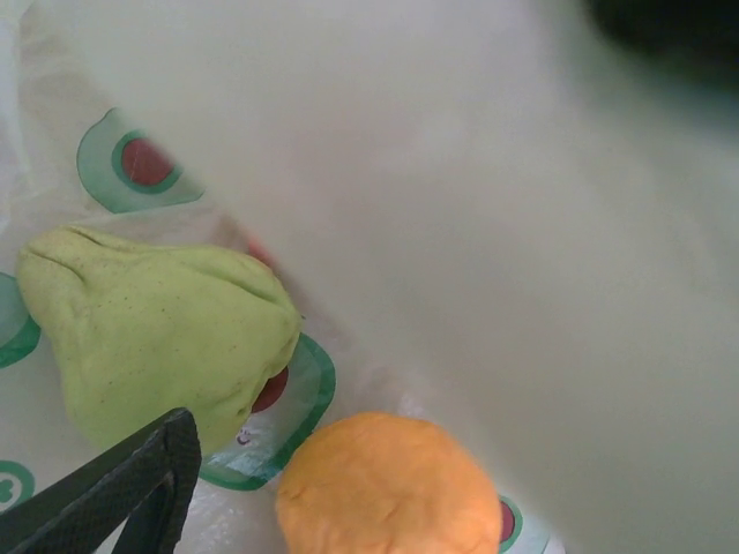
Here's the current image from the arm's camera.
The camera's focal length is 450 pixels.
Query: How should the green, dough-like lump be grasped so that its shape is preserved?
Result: Gently, with light pressure.
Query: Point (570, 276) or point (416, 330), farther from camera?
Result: point (570, 276)
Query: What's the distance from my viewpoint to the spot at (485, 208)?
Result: Roughly 22.6 centimeters.
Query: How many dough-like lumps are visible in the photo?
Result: There are two dough-like lumps visible.
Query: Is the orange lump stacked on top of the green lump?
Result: No, the orange lump is not stacked on top of the green lump.
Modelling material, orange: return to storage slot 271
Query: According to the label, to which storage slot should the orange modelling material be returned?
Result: It should be returned to storage slot 271.
